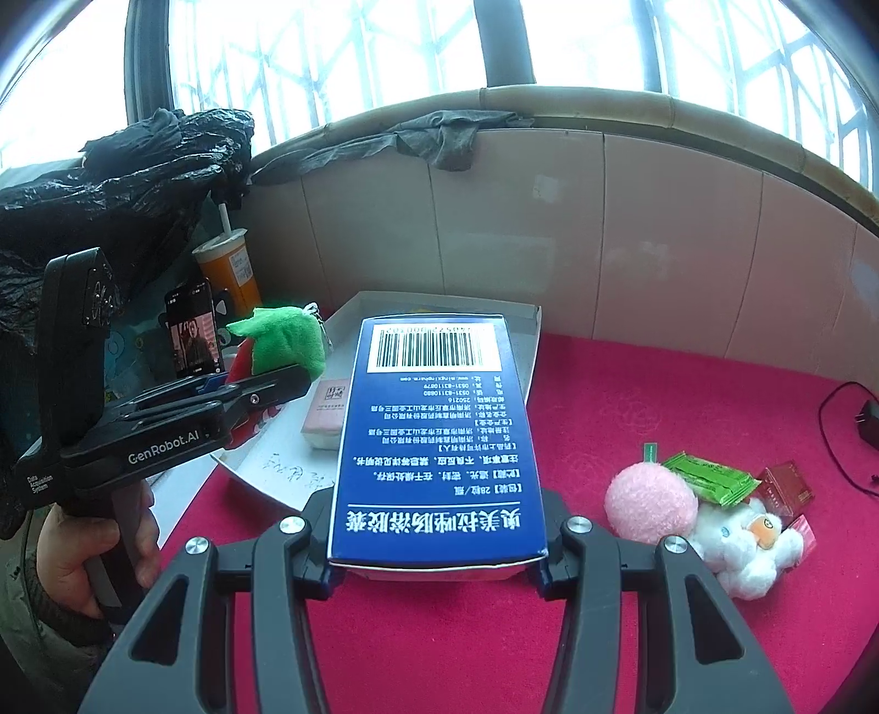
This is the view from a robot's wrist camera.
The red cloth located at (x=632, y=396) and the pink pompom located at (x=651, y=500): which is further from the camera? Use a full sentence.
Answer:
For the red cloth located at (x=632, y=396) versus the pink pompom located at (x=651, y=500), the deeper object is the red cloth.
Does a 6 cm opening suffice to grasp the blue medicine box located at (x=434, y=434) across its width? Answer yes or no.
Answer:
Yes
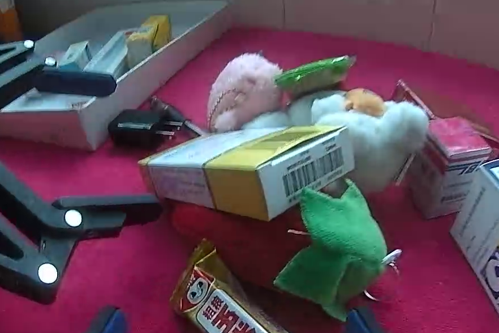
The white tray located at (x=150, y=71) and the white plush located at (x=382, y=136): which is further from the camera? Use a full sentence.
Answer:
For the white tray located at (x=150, y=71) versus the white plush located at (x=382, y=136), the deeper object is the white tray.
